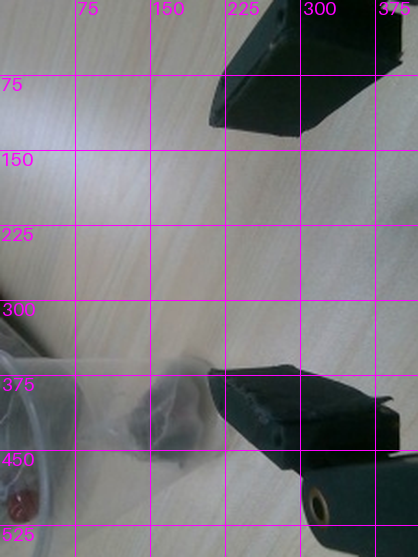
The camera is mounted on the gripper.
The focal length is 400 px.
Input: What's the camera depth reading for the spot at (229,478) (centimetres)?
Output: around 17.8 centimetres
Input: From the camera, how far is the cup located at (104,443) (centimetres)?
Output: around 13.4 centimetres
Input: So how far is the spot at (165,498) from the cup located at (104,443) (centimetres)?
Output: around 8.9 centimetres
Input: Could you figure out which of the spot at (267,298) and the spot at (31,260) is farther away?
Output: the spot at (31,260)
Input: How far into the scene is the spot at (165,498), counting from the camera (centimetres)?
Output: around 20.1 centimetres
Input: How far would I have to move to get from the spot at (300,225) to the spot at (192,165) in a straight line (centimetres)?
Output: around 6.8 centimetres
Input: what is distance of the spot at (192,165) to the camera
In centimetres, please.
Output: around 20.3 centimetres
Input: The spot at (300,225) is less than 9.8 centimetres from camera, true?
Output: no
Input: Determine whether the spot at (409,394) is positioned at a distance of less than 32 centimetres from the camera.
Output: yes
